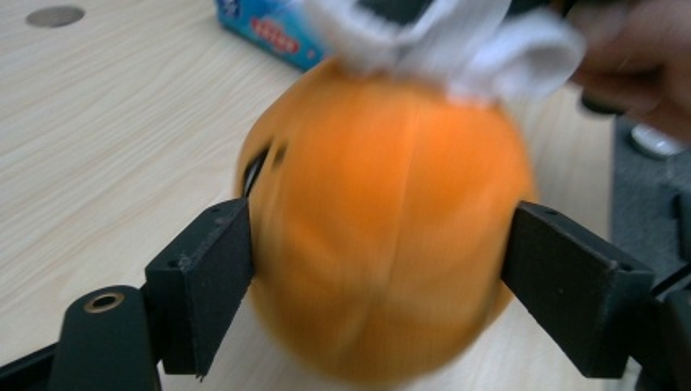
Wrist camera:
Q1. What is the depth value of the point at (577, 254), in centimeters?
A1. 7.2

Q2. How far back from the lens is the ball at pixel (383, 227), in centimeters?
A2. 8.1

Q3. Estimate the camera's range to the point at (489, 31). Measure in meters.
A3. 0.100

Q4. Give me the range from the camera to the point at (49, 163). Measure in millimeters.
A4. 228

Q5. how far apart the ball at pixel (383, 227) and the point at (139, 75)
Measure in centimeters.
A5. 30.1

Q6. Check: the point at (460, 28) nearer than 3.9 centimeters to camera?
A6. No

